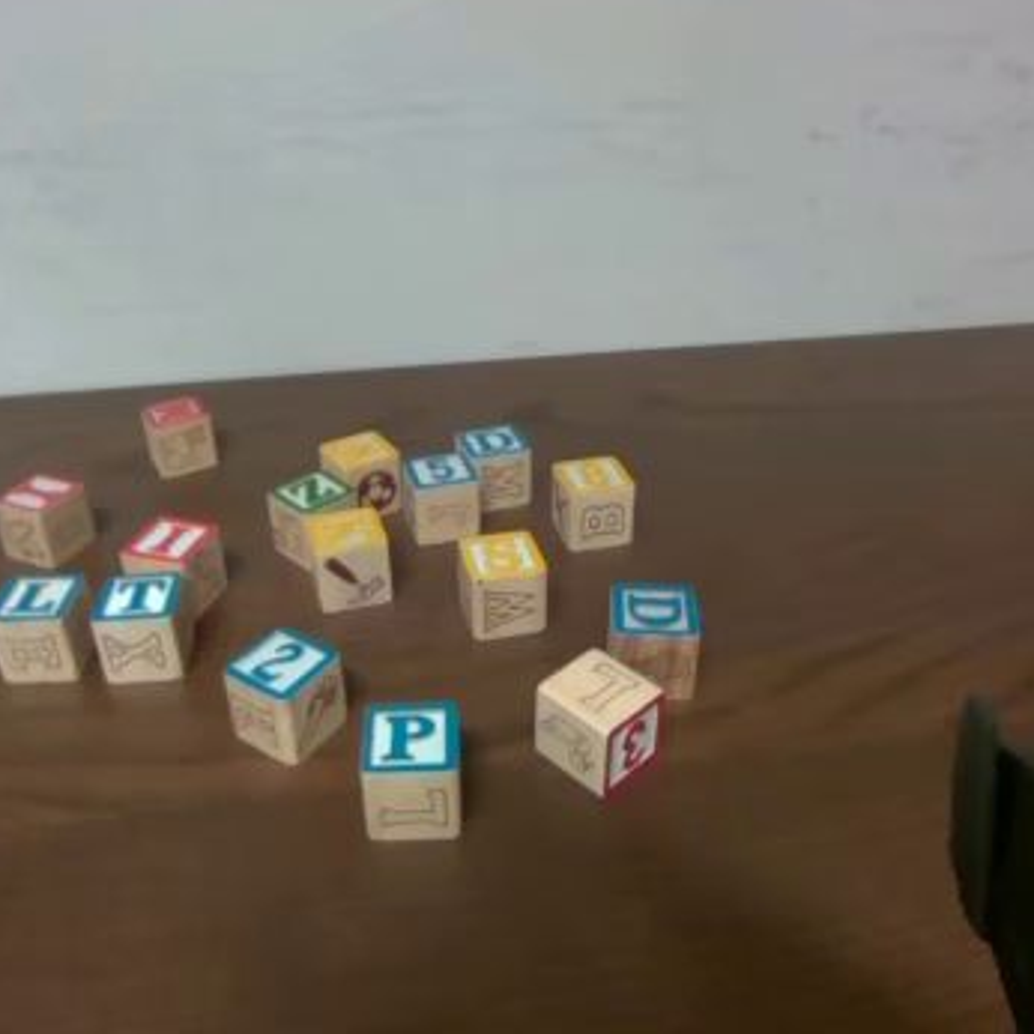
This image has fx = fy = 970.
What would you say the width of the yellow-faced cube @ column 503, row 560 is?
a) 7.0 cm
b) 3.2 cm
b
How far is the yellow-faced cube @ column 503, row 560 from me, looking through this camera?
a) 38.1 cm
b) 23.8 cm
a
